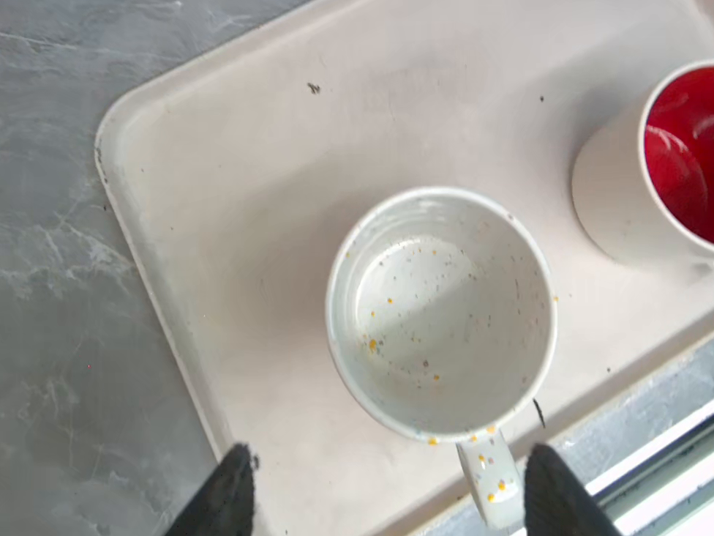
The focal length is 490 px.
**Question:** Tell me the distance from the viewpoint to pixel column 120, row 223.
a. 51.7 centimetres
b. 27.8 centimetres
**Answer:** b

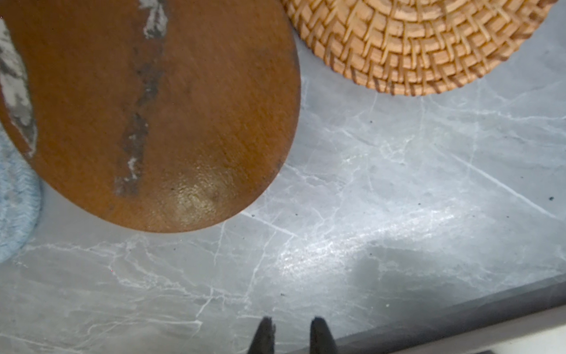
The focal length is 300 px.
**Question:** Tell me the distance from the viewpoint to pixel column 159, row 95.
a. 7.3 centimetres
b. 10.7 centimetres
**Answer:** b

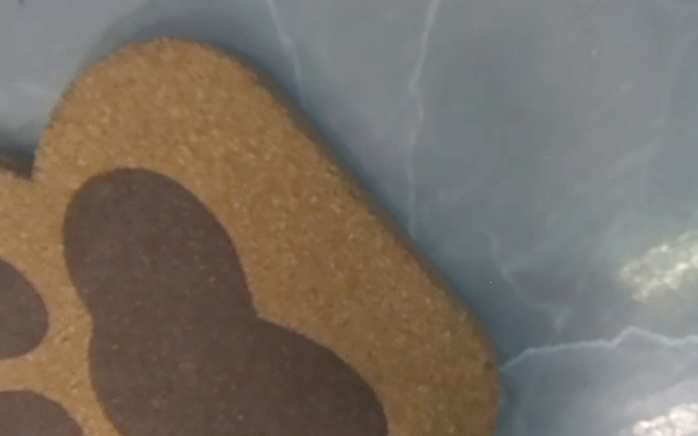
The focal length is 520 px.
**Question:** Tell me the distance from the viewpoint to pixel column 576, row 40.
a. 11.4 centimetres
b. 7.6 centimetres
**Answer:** b

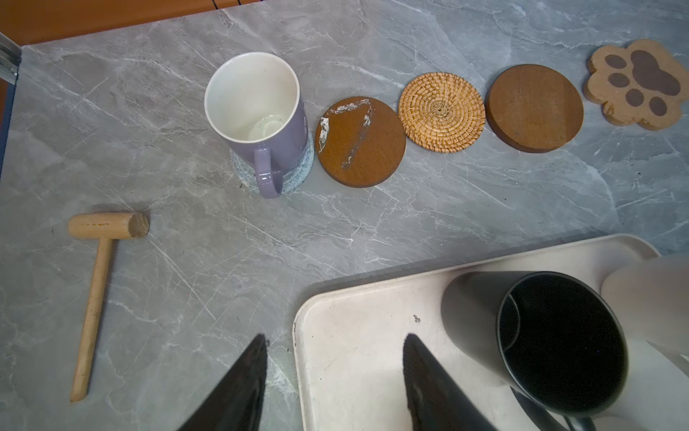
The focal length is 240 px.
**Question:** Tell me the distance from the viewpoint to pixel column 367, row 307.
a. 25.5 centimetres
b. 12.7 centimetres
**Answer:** a

